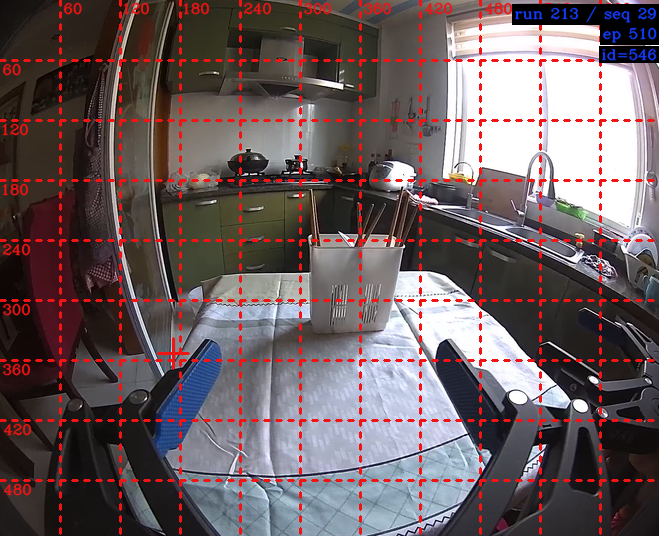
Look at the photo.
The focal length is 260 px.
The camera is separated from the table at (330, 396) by 31 cm.
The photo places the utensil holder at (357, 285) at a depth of 40 cm.
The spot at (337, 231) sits 202 cm from the camera.
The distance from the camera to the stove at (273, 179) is 190 cm.
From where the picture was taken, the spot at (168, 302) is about 147 cm away.
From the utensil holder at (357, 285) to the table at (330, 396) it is 17 cm.
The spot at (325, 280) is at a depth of 39 cm.
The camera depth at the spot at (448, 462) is 21 cm.
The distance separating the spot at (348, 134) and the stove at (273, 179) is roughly 103 cm.
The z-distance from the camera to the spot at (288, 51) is 154 cm.
